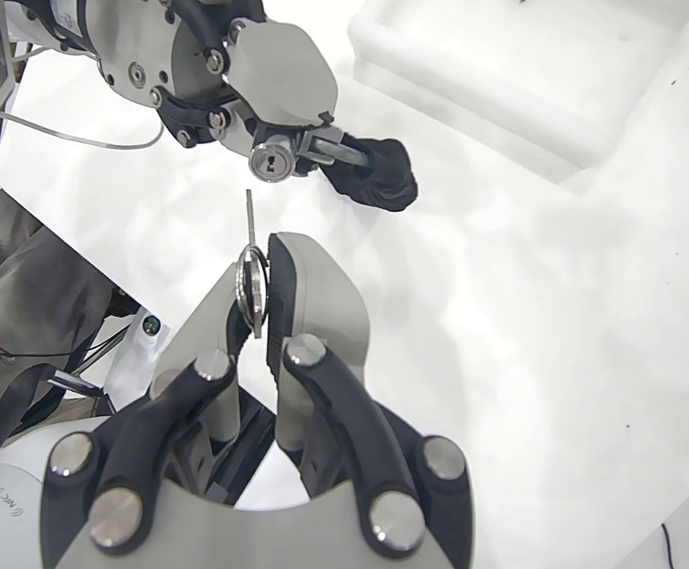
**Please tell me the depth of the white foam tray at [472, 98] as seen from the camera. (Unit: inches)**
Around 14.3 inches

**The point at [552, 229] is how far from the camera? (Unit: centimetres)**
Around 38.7 centimetres

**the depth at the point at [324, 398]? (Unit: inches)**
Around 3.2 inches

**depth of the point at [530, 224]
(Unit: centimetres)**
Around 39.0 centimetres

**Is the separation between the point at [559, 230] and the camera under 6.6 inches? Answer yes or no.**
No

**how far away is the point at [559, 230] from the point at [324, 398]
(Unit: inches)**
Around 14.8 inches

